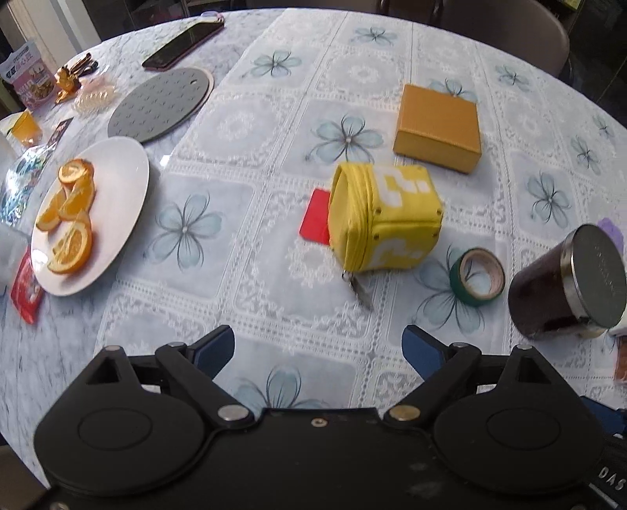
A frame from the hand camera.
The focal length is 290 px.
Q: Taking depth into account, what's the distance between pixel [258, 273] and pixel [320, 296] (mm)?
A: 55 millimeters
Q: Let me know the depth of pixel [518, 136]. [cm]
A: 29.8 centimeters
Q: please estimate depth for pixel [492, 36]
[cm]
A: 66.0 centimeters
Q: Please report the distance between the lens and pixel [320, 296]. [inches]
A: 9.2 inches
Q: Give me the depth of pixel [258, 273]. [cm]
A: 24.0 centimeters
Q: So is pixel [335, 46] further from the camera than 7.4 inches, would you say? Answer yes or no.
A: Yes
